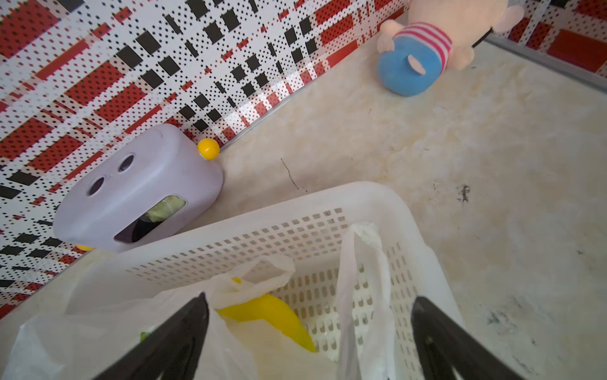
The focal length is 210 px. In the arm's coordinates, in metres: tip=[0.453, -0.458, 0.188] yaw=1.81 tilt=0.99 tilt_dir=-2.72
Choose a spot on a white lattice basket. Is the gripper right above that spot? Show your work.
White lattice basket: pixel (300, 227)
Spot straight below the gripper: (347, 310)
Error right in the picture ≈ -0.030 m
Error up in the picture ≈ 0.066 m
Picture right, in the arm's axes = (cos(yaw), sin(yaw)) = (cos(1.81), sin(1.81)) = (-0.237, 0.972)
Picture up, in the arm's axes = (-sin(yaw), cos(yaw)) = (-0.972, -0.237)
Move = error right × picture right + error up × picture up = -0.030 × (-0.237, 0.972) + 0.066 × (-0.972, -0.237) = (-0.057, -0.045) m
Goal = tip + move = (0.453, -0.458) + (-0.057, -0.045) = (0.396, -0.503) m
Distance to move = √((-0.057)² + (-0.045)²) = 0.073 m
Lined up (within 0.02 m)? 0.073 ≥ 0.02, so no
